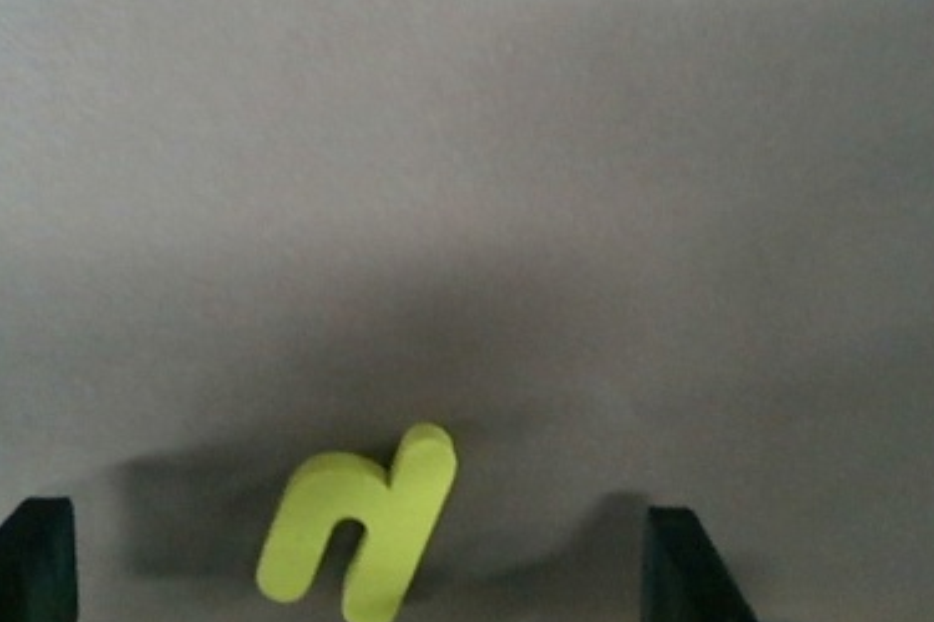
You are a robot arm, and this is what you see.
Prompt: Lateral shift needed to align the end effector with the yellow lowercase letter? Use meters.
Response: 0.007 to the right

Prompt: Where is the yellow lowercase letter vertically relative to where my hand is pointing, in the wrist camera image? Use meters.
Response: 0.012 up

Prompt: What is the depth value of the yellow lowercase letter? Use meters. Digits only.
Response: 0.146

